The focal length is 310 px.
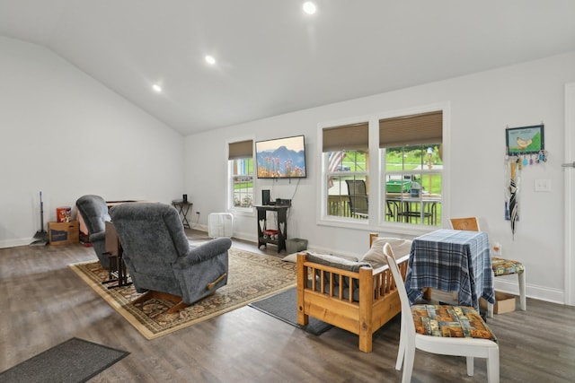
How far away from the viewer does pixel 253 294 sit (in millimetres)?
3357

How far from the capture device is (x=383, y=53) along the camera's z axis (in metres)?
3.67

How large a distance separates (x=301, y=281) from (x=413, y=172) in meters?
2.44

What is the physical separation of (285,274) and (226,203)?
138 inches

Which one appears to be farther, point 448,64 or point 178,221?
point 448,64

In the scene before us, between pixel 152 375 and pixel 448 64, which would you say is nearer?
pixel 152 375

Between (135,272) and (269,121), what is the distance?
12.4 feet

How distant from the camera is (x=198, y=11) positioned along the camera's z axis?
156 inches

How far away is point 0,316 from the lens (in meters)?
2.84

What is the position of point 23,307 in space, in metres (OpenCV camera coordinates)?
(-2.57, 1.13, 3.05)

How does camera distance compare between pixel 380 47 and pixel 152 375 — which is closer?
pixel 152 375

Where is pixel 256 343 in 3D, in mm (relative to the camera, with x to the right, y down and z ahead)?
(-234, 1148, 2365)

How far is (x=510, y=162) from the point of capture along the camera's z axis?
332 cm

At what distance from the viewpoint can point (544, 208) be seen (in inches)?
123

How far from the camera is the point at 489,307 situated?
2803 millimetres

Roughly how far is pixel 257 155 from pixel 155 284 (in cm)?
357

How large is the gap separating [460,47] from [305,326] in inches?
126

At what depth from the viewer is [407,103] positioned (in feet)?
13.4

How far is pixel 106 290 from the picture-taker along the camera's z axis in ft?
11.6

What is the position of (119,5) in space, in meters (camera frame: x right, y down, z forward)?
(-2.36, -2.62, 4.40)

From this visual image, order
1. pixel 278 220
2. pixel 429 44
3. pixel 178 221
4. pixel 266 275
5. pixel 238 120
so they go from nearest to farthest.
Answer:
pixel 178 221 < pixel 429 44 < pixel 266 275 < pixel 278 220 < pixel 238 120

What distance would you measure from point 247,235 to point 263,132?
217 cm

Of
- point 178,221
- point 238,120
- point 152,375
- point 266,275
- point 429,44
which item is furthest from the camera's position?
point 238,120
